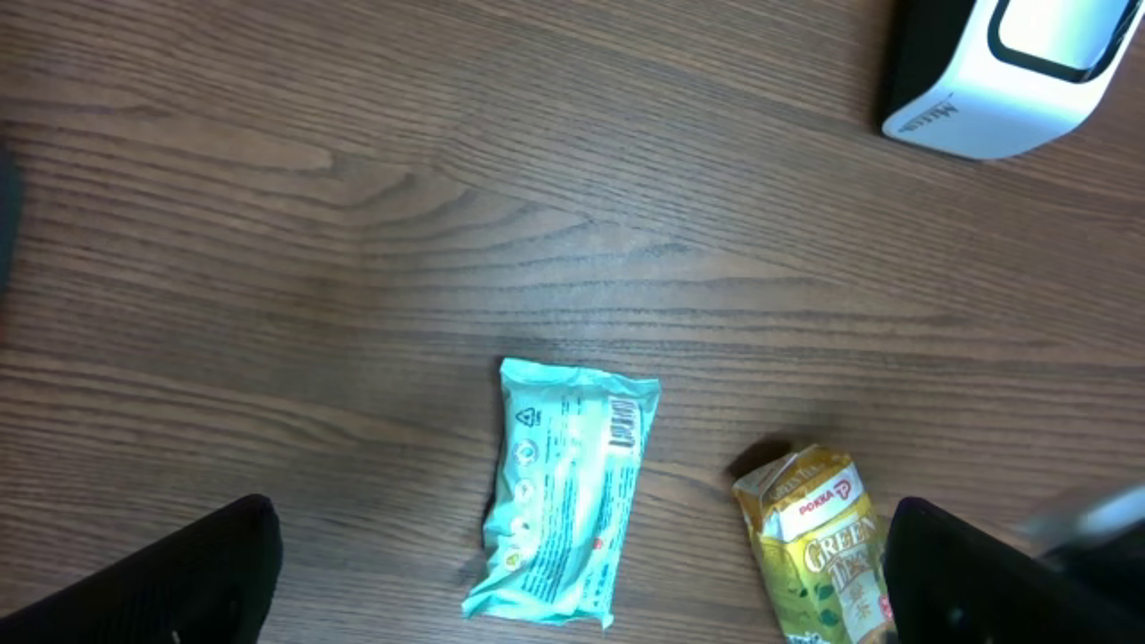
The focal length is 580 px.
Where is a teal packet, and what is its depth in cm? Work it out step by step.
Position in the image: (578, 410)
Edges: (496, 487), (630, 509)
Size in the image = √((630 - 496)² + (509 - 487)²) = 136 px
Actual size ≈ 6.7 cm
Depth = focal length × actual size / size in the image = 580 × 6.7 / 136 = 28.6 cm
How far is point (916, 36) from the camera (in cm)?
31.8
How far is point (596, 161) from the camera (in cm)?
30.7
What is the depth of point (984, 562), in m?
0.071
